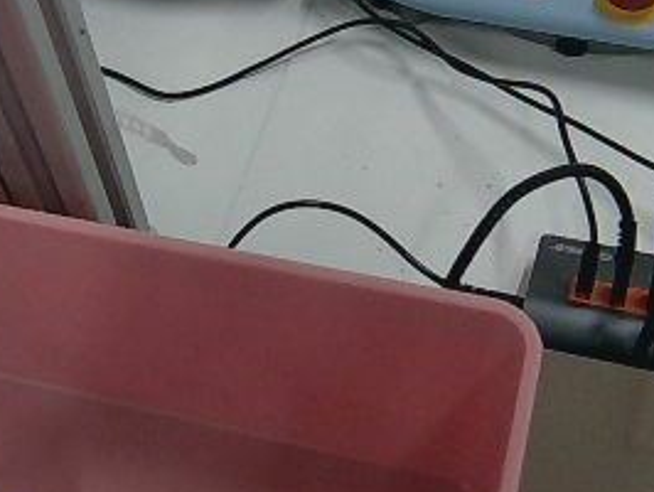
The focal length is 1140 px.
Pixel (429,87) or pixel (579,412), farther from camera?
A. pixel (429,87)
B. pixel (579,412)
A
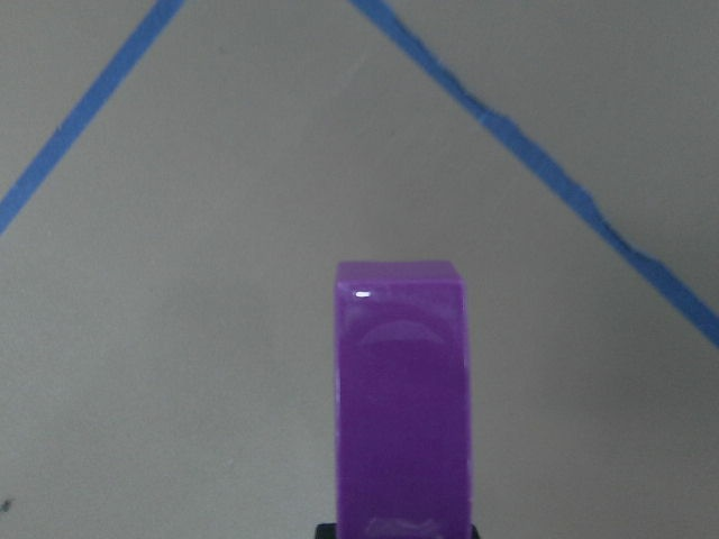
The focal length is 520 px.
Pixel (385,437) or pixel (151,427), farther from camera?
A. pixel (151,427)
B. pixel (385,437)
A
